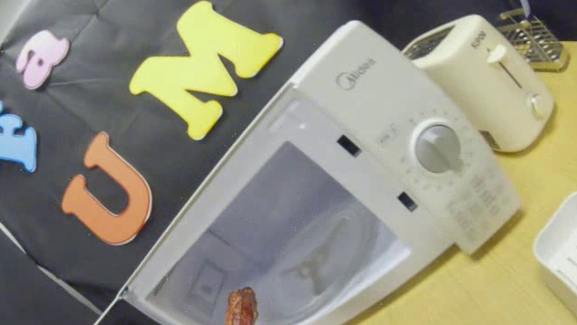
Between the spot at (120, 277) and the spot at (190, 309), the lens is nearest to the spot at (190, 309).
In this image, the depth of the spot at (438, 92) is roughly 19.8 centimetres.
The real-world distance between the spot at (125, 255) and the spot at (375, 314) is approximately 70.8 centimetres.
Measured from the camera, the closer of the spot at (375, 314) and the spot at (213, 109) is the spot at (375, 314).
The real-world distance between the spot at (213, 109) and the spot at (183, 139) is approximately 11.8 centimetres.
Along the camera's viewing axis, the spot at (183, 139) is 71.2 centimetres out.
